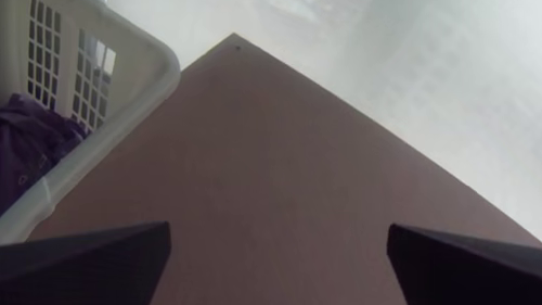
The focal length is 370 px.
Which object has the greater depth, the surface at (482, 292) or the surface at (317, 216)?
(A) the surface at (317, 216)
(B) the surface at (482, 292)
Answer: A
Along the viewing direction, how far away is the surface at (412, 124)?
(A) 30.1 cm
(B) 42.6 cm
(C) 60.5 cm
(D) 21.2 cm
Answer: C
distance camera the surface at (480, 164)
(A) 31.2 cm
(B) 16.6 cm
(C) 58.5 cm
Answer: C
